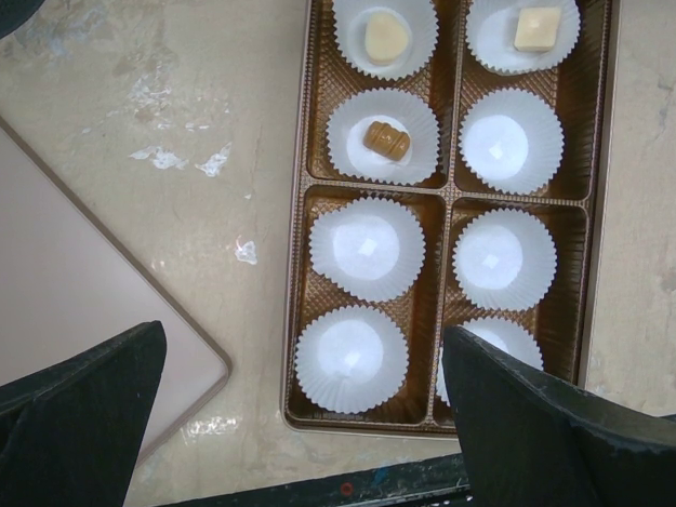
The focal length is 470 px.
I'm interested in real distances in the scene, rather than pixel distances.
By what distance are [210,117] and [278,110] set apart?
0.05 meters

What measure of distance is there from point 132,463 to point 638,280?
38.1 centimetres

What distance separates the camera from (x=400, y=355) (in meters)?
0.33

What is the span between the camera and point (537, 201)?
31.1cm

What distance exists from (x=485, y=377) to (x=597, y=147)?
26.2 centimetres

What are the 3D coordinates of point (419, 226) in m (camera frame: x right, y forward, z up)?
(0.055, 0.322, 0.018)

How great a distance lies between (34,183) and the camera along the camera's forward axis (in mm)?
334

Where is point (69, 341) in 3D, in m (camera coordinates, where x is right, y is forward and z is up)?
(-0.200, 0.339, -0.065)

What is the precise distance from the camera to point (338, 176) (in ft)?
1.05

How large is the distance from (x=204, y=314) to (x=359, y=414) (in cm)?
13.4

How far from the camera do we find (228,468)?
0.35 meters

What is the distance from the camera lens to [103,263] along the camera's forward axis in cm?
33.9

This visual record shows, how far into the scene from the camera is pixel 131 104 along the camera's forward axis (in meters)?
0.34

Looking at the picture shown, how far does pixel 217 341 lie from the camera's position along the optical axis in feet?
1.14

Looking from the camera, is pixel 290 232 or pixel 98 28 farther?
pixel 98 28

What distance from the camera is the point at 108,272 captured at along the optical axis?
13.36 inches

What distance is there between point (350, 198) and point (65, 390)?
25.0 cm

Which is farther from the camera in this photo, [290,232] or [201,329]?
[201,329]

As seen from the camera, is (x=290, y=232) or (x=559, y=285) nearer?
(x=290, y=232)

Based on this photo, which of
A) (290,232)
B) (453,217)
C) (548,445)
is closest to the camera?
(548,445)

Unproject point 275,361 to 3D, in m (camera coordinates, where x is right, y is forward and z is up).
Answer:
(-0.048, 0.351, -0.082)

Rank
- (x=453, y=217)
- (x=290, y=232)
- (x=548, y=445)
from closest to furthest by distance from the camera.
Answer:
1. (x=548, y=445)
2. (x=290, y=232)
3. (x=453, y=217)

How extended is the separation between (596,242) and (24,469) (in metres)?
0.32
